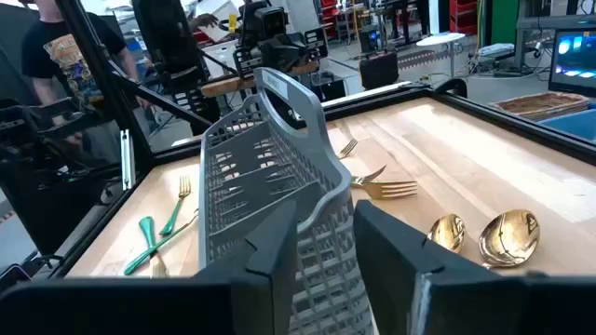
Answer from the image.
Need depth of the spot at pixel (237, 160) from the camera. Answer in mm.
371 mm.
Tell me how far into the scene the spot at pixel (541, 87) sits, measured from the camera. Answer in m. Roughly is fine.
2.95 m.
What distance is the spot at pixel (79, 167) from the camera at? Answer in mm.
795 mm.
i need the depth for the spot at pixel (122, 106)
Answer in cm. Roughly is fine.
70 cm.
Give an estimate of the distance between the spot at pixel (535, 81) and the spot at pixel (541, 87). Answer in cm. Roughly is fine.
21 cm.
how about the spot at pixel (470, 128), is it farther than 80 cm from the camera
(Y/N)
N.
